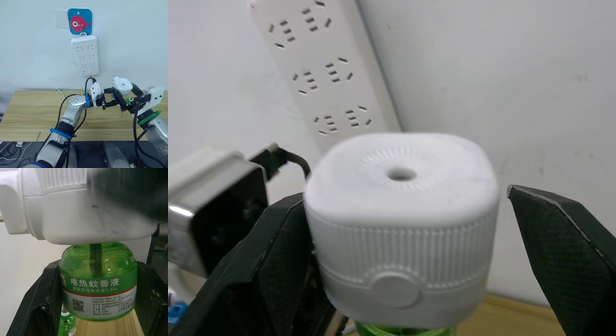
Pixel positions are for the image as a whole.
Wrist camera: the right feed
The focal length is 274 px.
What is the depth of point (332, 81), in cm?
23.4
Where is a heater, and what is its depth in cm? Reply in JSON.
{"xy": [402, 210], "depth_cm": 6.6}
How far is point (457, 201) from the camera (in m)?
0.07
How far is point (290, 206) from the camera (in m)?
0.08
